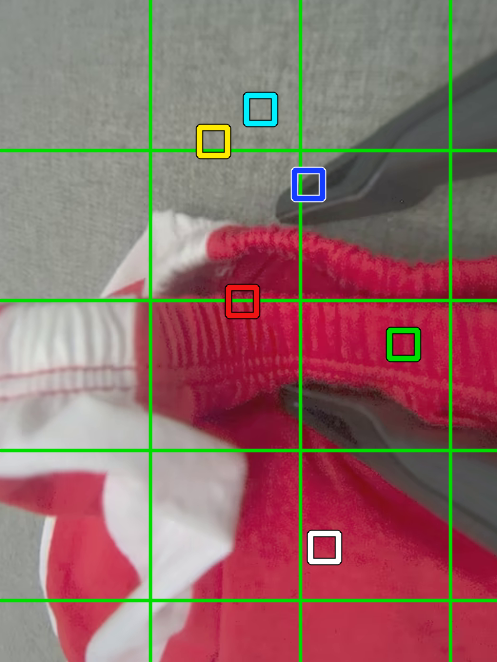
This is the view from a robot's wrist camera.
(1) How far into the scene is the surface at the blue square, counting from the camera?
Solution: approximately 8.9 cm
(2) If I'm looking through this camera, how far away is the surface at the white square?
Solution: approximately 9.3 cm
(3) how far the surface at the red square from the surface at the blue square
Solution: approximately 2.6 cm
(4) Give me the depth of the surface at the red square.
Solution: approximately 8.9 cm
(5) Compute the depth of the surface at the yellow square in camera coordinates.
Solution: approximately 10.3 cm
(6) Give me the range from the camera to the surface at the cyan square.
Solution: approximately 9.4 cm
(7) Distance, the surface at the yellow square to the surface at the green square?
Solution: approximately 6.1 cm
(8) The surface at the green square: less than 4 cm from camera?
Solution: no
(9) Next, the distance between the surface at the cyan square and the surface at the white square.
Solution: approximately 8.8 cm
